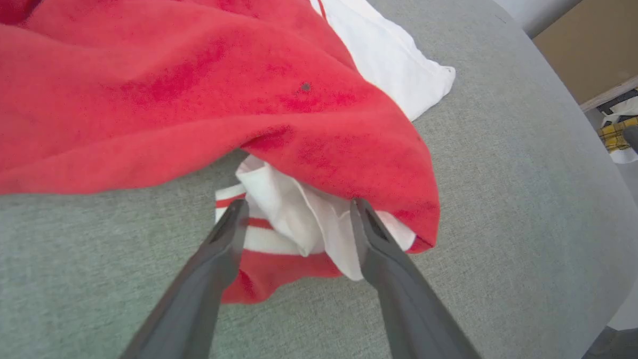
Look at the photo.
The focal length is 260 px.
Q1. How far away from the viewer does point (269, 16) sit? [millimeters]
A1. 155 millimeters

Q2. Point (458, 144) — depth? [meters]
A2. 0.225 meters

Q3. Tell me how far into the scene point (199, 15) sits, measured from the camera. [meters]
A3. 0.118 meters

